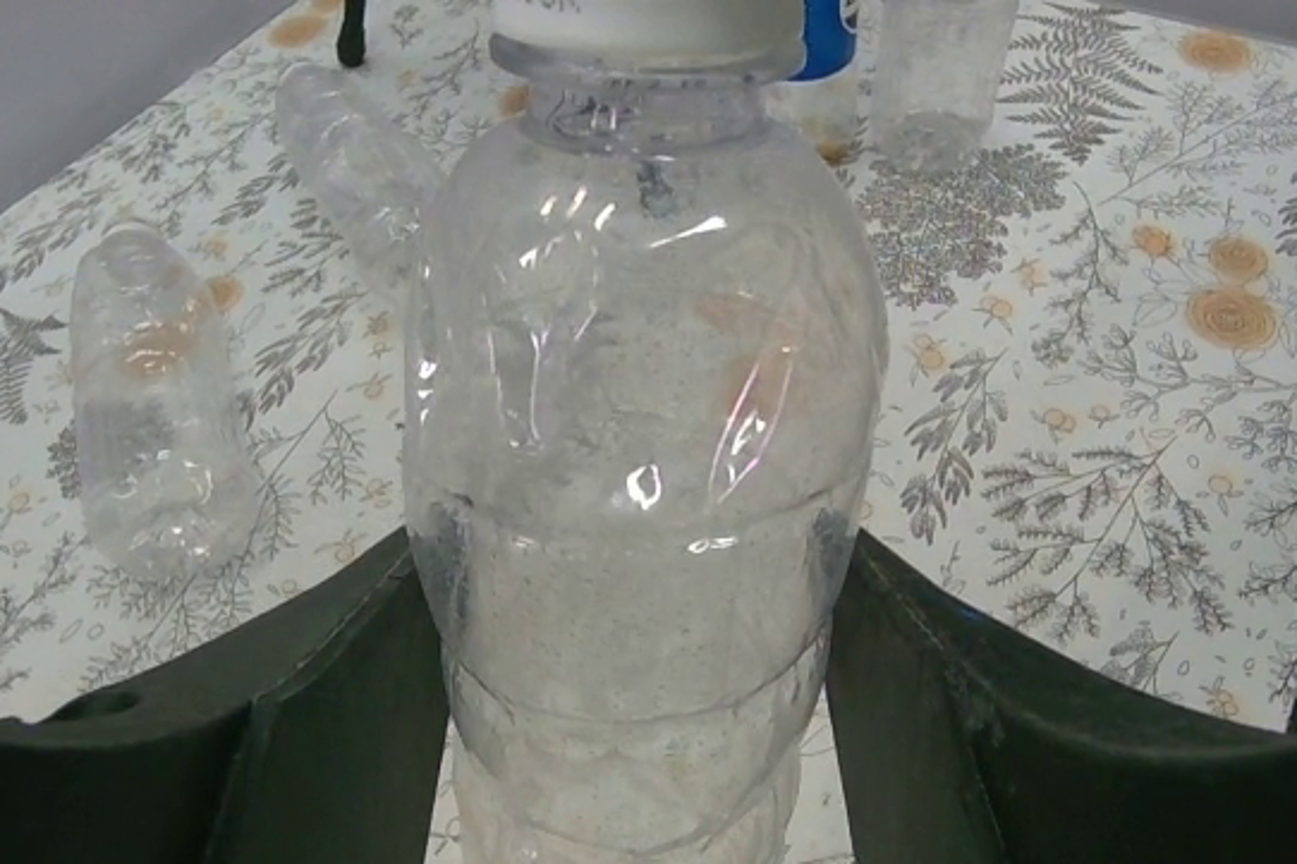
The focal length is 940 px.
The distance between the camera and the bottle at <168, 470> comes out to 42.4 cm.
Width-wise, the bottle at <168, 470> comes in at 7.3 cm.
